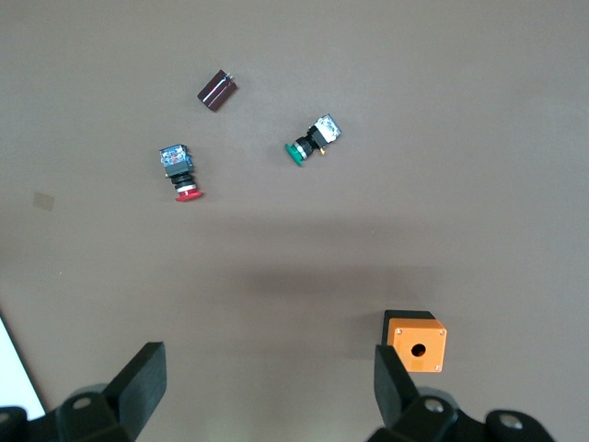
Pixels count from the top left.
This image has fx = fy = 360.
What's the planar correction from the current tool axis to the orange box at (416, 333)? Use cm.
19.2cm to the right / 14.7cm down
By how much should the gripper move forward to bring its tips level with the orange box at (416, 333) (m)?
0.347m
